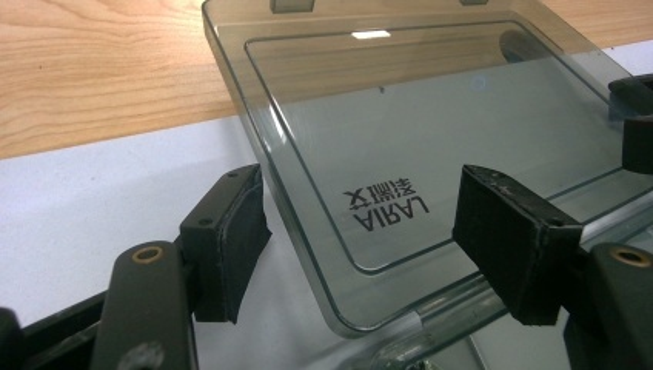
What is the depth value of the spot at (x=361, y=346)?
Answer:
4.1 inches from the camera.
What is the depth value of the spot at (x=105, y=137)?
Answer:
5.1 inches from the camera.
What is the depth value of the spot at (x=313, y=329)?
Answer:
4.1 inches from the camera.
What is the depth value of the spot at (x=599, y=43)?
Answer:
10.8 inches from the camera.
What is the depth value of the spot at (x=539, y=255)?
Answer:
2.4 inches from the camera.
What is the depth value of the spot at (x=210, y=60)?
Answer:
6.3 inches from the camera.
